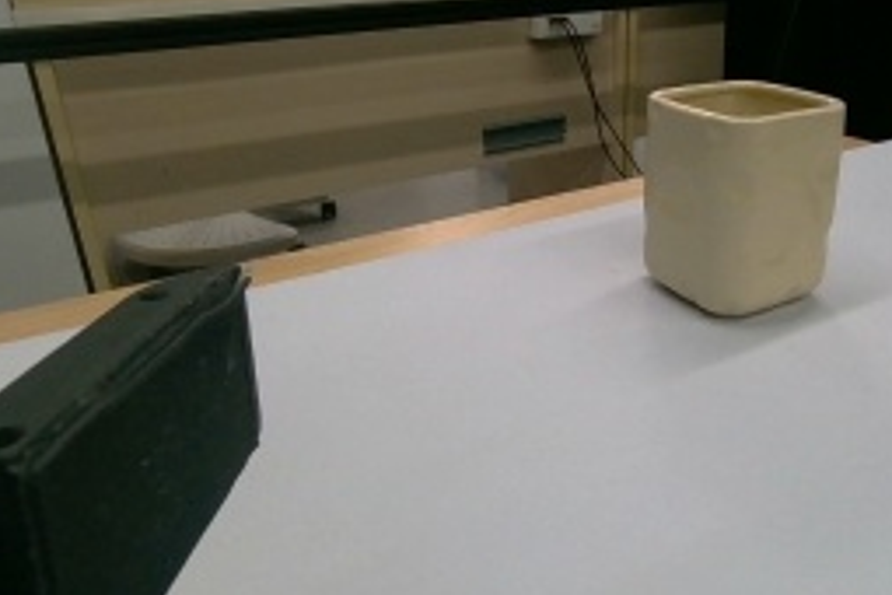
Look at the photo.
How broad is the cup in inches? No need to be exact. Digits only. 4
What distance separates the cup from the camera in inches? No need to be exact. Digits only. 14
